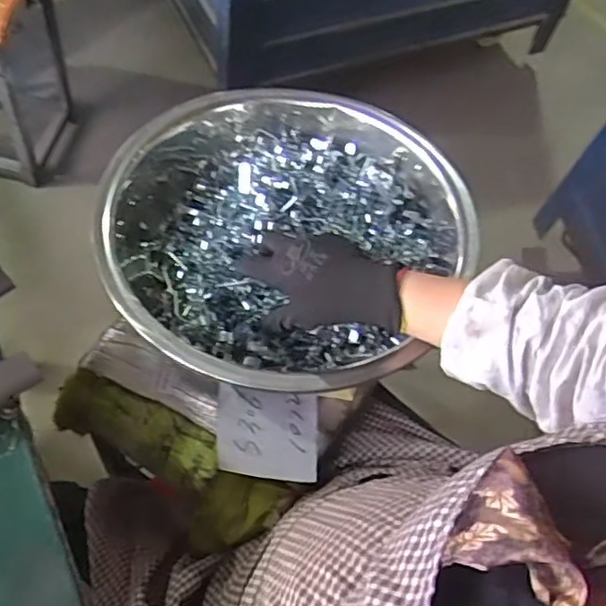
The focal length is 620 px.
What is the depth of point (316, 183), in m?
0.628
